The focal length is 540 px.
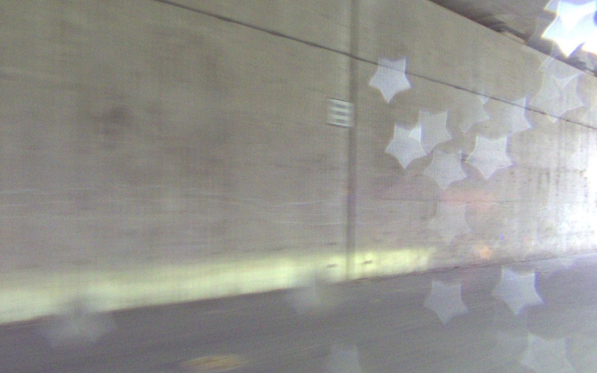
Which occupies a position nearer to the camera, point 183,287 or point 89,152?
point 89,152

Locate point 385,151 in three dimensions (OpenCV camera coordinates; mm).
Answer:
(1567, -619, 10014)

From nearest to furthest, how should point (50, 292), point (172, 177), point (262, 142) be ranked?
point (50, 292), point (172, 177), point (262, 142)

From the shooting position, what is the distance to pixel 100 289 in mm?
6021

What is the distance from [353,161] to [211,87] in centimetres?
312

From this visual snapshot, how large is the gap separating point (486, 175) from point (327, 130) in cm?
553

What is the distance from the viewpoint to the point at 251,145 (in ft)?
25.2

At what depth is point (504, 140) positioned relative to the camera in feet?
43.8

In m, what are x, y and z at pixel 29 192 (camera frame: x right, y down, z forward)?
(-2.86, 0.06, 5.48)

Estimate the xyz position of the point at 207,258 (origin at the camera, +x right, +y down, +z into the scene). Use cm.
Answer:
(-124, 94, 711)

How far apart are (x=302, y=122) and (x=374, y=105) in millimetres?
1878

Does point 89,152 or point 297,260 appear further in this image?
point 297,260

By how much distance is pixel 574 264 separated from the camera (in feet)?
42.7

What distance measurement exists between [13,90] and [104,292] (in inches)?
93.1

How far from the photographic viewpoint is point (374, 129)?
9.75 m

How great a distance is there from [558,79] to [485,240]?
5.86 metres

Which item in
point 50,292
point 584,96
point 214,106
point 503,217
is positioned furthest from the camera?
point 584,96

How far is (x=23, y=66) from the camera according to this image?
5467 mm

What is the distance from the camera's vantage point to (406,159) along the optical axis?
1050cm

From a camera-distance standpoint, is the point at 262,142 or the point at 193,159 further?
the point at 262,142

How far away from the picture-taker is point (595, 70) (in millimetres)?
18082

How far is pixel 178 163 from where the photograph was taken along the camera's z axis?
22.4 feet

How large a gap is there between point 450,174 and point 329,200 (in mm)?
3863
